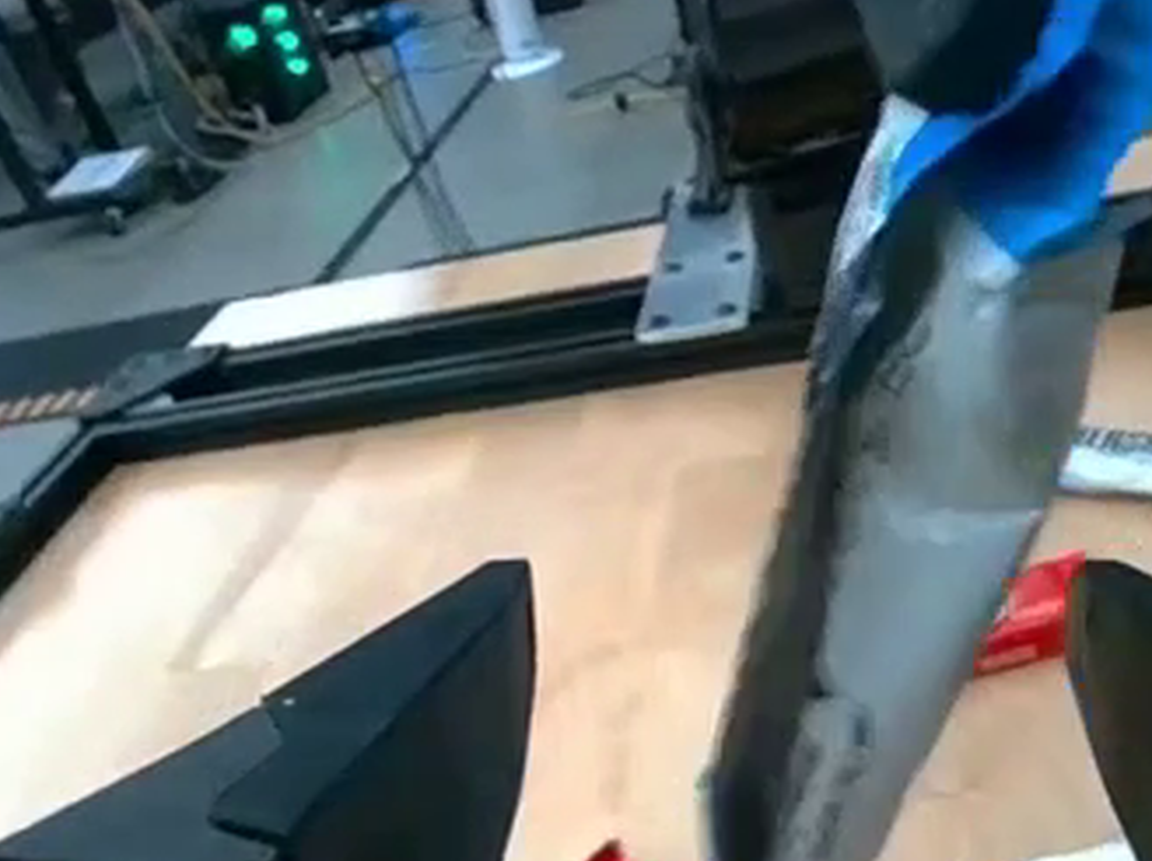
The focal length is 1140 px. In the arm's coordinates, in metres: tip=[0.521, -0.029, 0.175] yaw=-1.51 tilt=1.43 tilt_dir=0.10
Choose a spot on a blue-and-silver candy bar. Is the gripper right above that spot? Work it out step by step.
Blue-and-silver candy bar: at (922, 460)
Spot straight below the gripper: below the picture
Gap right in the picture ≈ 0.011 m
Gap up in the picture ≈ -0.027 m, ignoring height (the point only appears above the landing spot because of the viewpoint)
Picture right, in the arm's axes = (cos(yaw), sin(yaw)) = (cos(-1.51), sin(-1.51)) = (0.061, -0.998)
Picture up, in the arm's axes = (-sin(yaw), cos(yaw)) = (0.998, 0.061)
Move = gap right × picture right + gap up × picture up = 0.011 × (0.061, -0.998) + (-0.027) × (0.998, 0.061) = (-0.026, -0.013) m
New position = tip + move = (0.521, -0.029) + (-0.026, -0.013) = (0.495, -0.042) m
Length of the move = √((-0.026)² + (-0.013)²) = 0.029 m
Lined up (within 0.02 m)? 0.029 ≥ 0.02, so no
